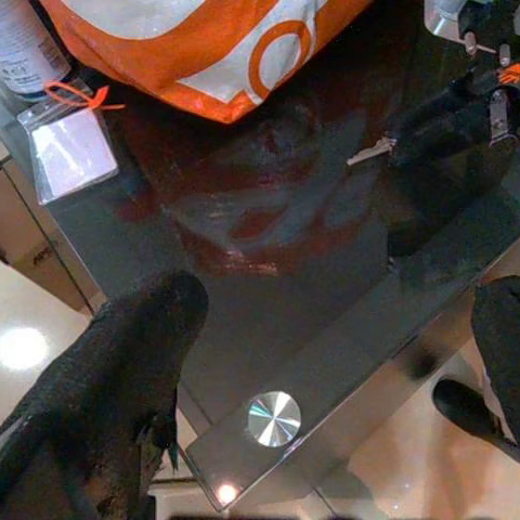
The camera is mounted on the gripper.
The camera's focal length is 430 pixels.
Operator: Quick one: the round metal stud or the card sleeve, which is farther out from the camera?
Robot: the card sleeve
Operator: Looking at the round metal stud, how wide is it?
Robot: about 27 mm
